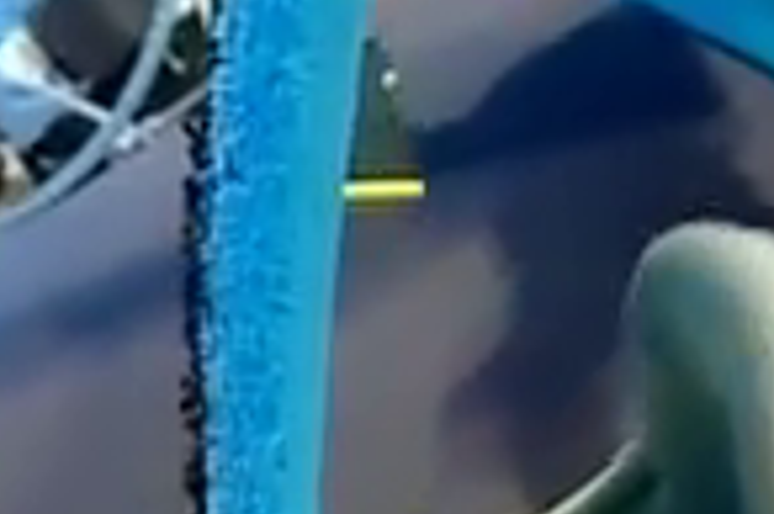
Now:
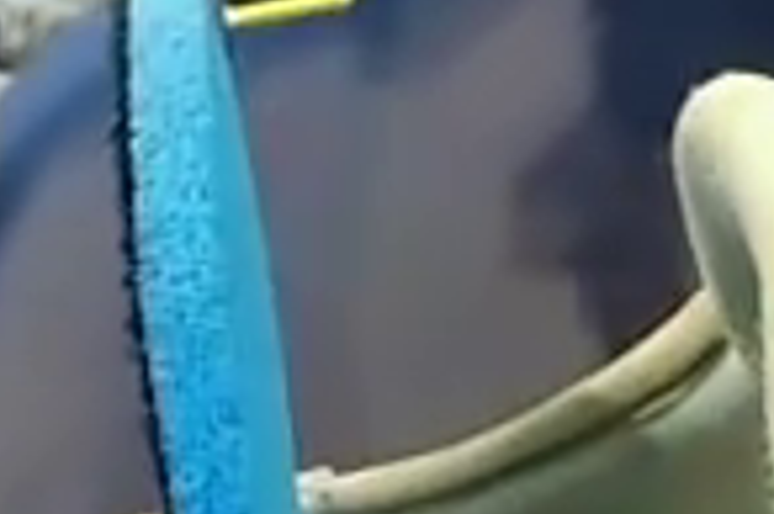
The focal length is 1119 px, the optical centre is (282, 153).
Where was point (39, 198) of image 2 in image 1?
out of view
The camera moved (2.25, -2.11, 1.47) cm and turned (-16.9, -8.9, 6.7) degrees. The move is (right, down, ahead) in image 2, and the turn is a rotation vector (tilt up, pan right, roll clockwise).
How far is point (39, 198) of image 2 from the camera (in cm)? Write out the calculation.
In image 1: out of view, so can't triangulate
Estimated depth ≈ 66.0 cm
